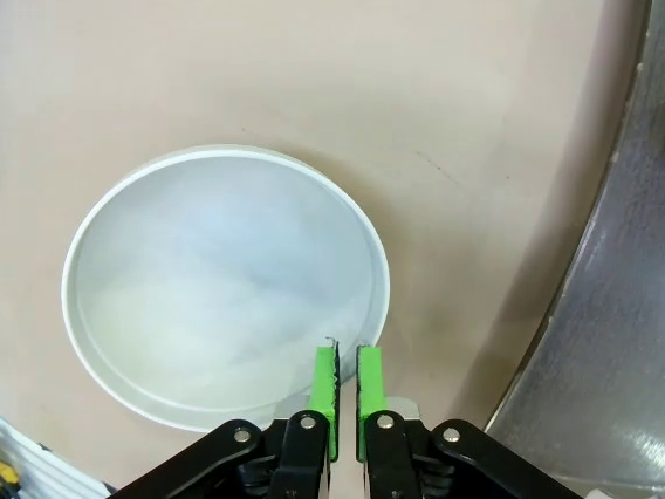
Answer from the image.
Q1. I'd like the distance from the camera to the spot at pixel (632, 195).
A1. Roughly 15.7 cm from the viewpoint.

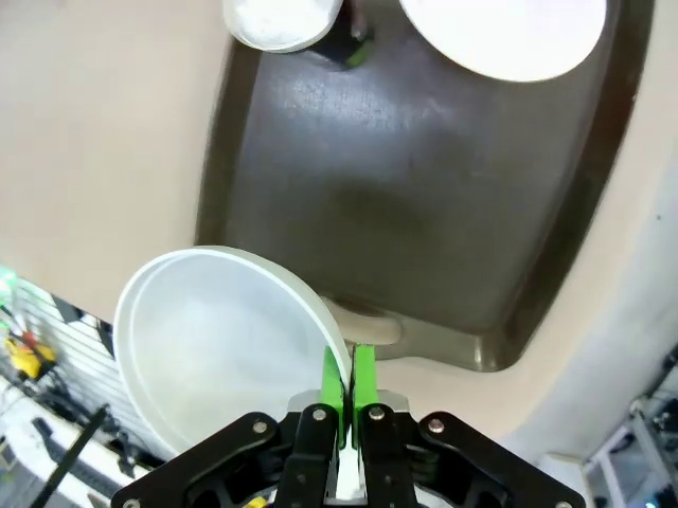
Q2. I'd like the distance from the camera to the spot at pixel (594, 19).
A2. Roughly 12.0 cm from the viewpoint.

